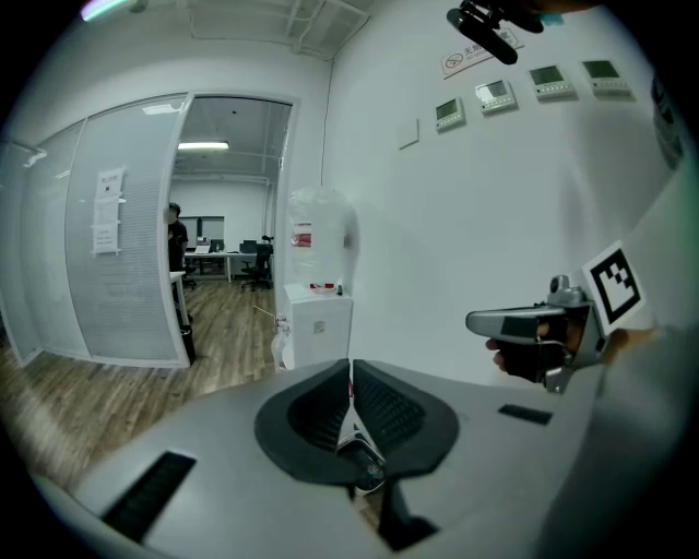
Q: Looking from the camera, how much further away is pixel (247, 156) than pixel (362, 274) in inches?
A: 82.0 inches
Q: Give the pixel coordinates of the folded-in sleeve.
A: not in view
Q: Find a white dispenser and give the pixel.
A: (319, 325)
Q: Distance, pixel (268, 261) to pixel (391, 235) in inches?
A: 142.9 inches
